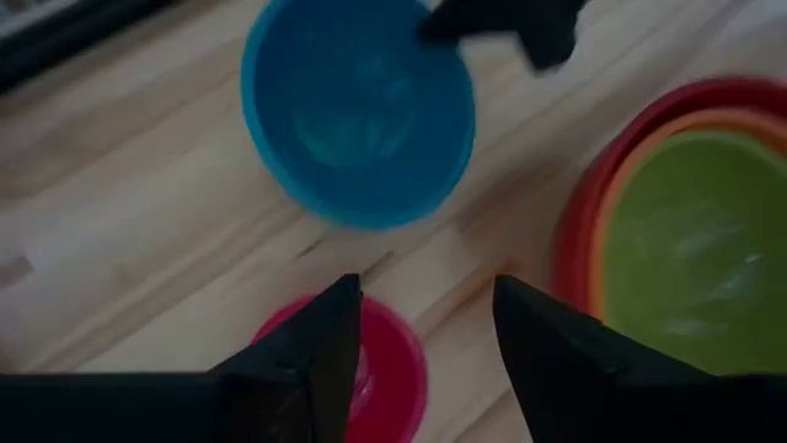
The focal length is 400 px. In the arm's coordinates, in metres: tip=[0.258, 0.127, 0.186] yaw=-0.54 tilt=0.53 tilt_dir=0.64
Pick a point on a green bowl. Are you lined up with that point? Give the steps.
Green bowl: pixel (695, 239)
Going straight down, the gripper lands at: (355, 285)
Offset right in the picture ≈ 0.263 m
Offset up in the picture ≈ 0.035 m
Picture right, in the arm's axes = (cos(yaw), sin(yaw)) = (cos(-0.54), sin(-0.54)) = (0.858, -0.514)
Picture up, in the arm's axes = (-sin(yaw), cos(yaw)) = (0.514, 0.858)
Move = offset right · picture right + offset up · picture up = 0.263 · (0.858, -0.514) + 0.035 · (0.514, 0.858) = (0.244, -0.105) m
Goal = tip + move = (0.258, 0.127) + (0.244, -0.105) = (0.502, 0.022) m
Distance to move = √(0.244² + (-0.105)²) = 0.266 m
Lined up (within 0.02 m)? 0.266 ≥ 0.02, so no
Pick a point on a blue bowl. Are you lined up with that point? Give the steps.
Blue bowl: pixel (359, 110)
Going straight down, the gripper lands at: (355, 285)
Offset right in the picture ≈ -0.001 m
Offset up in the picture ≈ 0.126 m
Picture right, in the arm's axes = (cos(yaw), sin(yaw)) = (cos(-0.54), sin(-0.54)) = (0.858, -0.514)
Picture up, in the arm's axes = (-sin(yaw), cos(yaw)) = (0.514, 0.858)
Move = offset right · picture right + offset up · picture up = -0.001 · (0.858, -0.514) + 0.126 · (0.514, 0.858) = (0.064, 0.109) m
Goal = tip + move = (0.258, 0.127) + (0.064, 0.109) = (0.322, 0.236) m
Distance to move = √(0.064² + 0.109²) = 0.126 m
Lined up (within 0.02 m)? 0.126 ≥ 0.02, so no
